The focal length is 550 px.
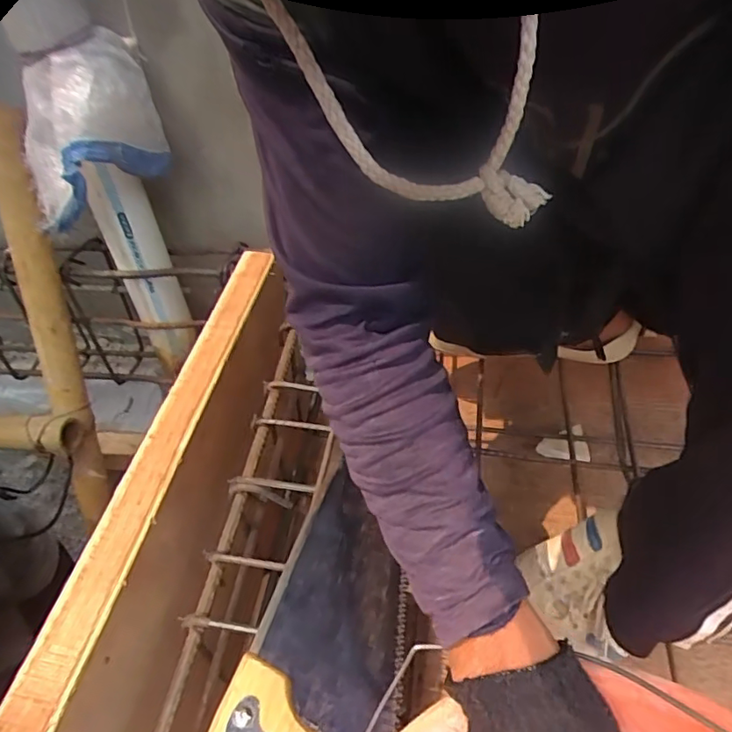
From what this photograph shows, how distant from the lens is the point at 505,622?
28.2cm

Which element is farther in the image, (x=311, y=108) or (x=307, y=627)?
(x=307, y=627)

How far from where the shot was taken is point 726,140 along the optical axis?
19.2 centimetres

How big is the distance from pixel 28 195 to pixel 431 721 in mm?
861

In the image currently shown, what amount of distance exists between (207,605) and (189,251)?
0.65m

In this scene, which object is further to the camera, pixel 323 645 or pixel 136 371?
pixel 136 371

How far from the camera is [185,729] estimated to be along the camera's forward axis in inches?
18.54

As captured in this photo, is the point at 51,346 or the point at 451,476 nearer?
the point at 451,476

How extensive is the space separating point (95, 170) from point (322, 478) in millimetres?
540

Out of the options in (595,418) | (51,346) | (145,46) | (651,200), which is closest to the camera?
(651,200)

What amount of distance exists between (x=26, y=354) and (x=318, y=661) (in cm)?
109.0

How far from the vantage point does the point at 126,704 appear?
43.8 centimetres

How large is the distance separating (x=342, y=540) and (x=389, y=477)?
0.18 m

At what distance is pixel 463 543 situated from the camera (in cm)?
30.2

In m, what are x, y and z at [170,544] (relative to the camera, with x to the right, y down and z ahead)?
(-0.175, 0.160, 0.490)

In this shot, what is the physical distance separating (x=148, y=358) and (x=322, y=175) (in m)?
0.86

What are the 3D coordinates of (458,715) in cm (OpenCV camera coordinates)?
(5.4, 20.5, 32.1)

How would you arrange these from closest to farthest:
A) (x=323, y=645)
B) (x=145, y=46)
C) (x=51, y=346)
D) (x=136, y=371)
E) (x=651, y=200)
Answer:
(x=651, y=200), (x=323, y=645), (x=145, y=46), (x=51, y=346), (x=136, y=371)

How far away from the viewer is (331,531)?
481 millimetres

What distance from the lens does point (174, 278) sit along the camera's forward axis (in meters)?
0.91

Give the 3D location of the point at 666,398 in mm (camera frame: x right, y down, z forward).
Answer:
(376, 41, 685)

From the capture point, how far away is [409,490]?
12.55 inches

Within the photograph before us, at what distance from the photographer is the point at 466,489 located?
32.1 centimetres
